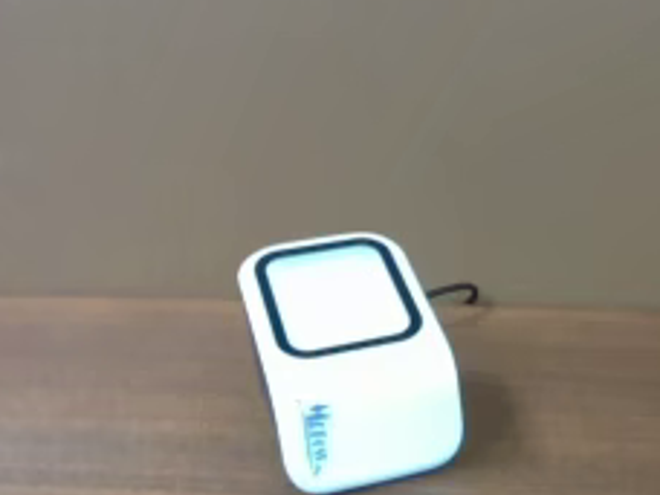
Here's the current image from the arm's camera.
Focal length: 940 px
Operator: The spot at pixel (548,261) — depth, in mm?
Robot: About 610 mm.
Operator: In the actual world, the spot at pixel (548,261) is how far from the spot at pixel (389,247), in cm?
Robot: About 14.4 cm.
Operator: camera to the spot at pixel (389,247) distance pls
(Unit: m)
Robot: About 0.519 m.
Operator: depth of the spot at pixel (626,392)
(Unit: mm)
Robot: About 505 mm.
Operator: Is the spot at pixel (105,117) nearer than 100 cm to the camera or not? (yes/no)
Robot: Yes.
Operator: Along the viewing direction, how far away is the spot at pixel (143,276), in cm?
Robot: About 71.1 cm.
